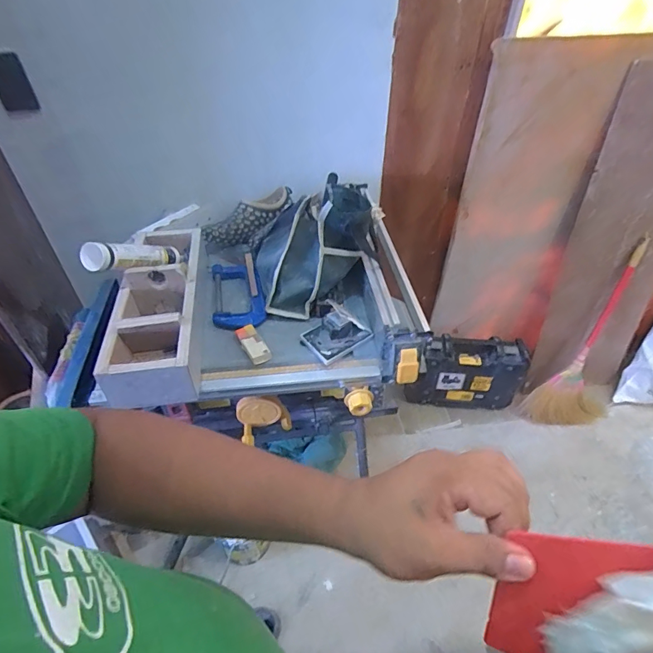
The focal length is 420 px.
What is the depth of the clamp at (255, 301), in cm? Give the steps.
Edges: (235, 265), (235, 330)
Physical size: about 14.2 cm
Size in pixels = 330 - 265 = 65 px
Distance = focal length * physical size / size in pixels = 420 * 14.2 / 65 = 91.8 cm
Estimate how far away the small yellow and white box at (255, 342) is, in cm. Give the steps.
Edges: (241, 328), (265, 363)
Physical size: about 8.2 cm
Size in pixels = sqrt((265 - 241)^2 + (363 - 328)^2) = 42 px
Distance = focal length * physical size / size in pixels = 420 * 8.2 / 42 = 82.0 cm
